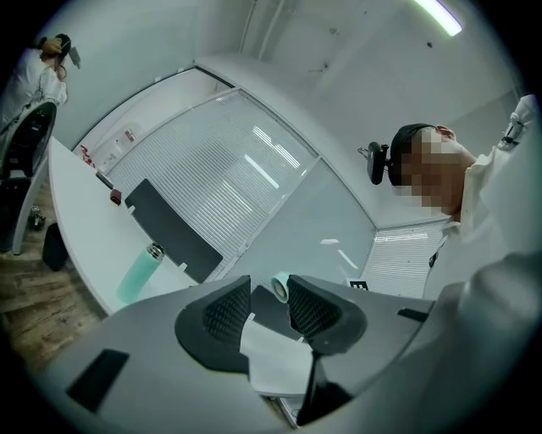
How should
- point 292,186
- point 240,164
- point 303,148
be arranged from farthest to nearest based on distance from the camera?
point 303,148, point 292,186, point 240,164

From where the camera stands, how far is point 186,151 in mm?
869

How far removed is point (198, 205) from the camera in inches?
33.20

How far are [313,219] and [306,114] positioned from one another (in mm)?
1405

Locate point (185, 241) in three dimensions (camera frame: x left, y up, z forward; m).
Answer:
(0.558, -0.176, 0.743)

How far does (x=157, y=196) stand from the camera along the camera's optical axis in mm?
715

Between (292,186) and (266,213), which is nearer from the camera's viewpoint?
(266,213)

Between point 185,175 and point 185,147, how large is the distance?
0.846 ft

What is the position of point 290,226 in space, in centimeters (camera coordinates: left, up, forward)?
(-16.6, -10.3, 104.9)

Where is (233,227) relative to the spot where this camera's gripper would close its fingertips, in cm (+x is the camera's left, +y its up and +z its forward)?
(27.9, -4.2, 79.0)

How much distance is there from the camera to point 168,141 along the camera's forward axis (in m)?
0.822

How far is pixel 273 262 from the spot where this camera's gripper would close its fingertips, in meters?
0.893

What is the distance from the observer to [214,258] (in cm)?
78.7

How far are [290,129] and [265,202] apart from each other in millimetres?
925

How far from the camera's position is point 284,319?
0.843 meters

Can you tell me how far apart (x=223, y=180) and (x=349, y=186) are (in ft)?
4.522

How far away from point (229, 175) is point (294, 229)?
2.243ft

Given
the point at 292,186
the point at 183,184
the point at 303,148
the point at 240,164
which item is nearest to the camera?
the point at 183,184

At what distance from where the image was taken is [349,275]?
3.870 feet

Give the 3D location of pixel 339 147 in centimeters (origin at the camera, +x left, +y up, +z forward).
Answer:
(-90.4, 88.0, 146.5)

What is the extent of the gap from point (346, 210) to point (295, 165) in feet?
2.488

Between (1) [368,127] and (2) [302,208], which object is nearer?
(2) [302,208]

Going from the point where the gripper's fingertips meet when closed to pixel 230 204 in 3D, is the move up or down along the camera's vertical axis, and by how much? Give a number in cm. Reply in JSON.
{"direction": "up", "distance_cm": 12.5}

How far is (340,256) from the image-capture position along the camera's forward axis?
117.8 cm

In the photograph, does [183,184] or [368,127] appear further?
[368,127]

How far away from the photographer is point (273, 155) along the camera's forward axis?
3.703 feet

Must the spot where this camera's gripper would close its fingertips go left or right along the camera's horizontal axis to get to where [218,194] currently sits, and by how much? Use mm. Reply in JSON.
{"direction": "left", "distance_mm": 399}
